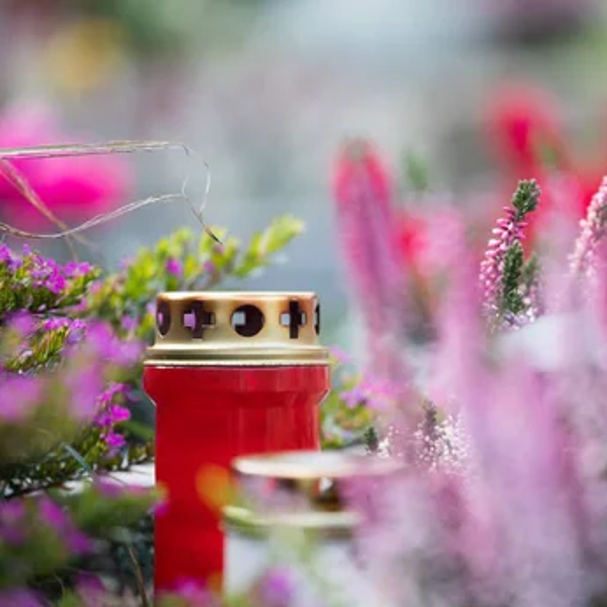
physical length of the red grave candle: 115 mm
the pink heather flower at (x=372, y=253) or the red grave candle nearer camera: the pink heather flower
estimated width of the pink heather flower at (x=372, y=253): 17 mm
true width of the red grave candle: 67 mm
